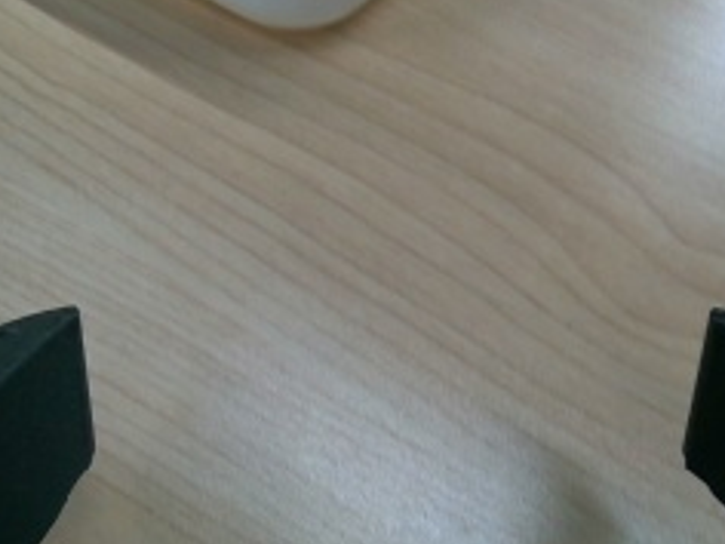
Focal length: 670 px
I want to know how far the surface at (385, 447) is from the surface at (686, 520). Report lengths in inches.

2.0 inches

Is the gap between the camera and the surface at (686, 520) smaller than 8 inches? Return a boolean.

true

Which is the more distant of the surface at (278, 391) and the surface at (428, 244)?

the surface at (428, 244)

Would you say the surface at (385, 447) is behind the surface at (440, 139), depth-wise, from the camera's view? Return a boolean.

false

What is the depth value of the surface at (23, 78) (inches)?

6.0 inches

